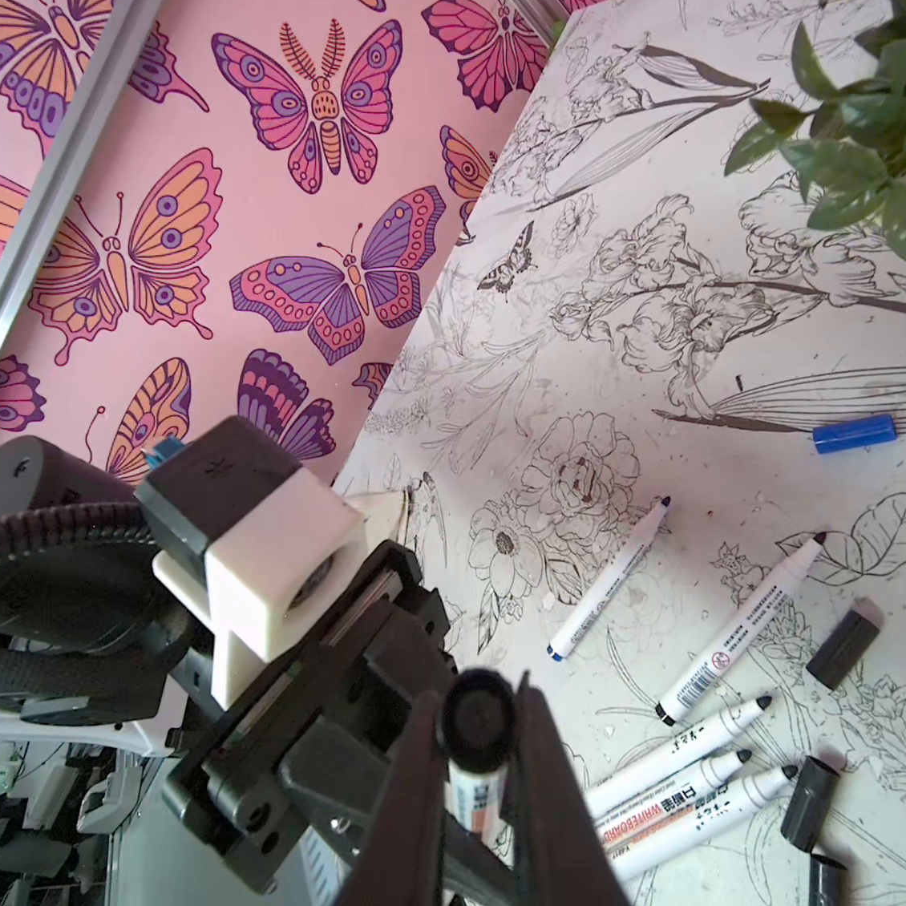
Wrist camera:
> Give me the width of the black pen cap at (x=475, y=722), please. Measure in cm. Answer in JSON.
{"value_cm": 1.2}
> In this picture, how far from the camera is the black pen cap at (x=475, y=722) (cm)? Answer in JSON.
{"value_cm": 8.2}
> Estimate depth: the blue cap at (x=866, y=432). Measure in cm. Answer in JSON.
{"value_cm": 27.0}
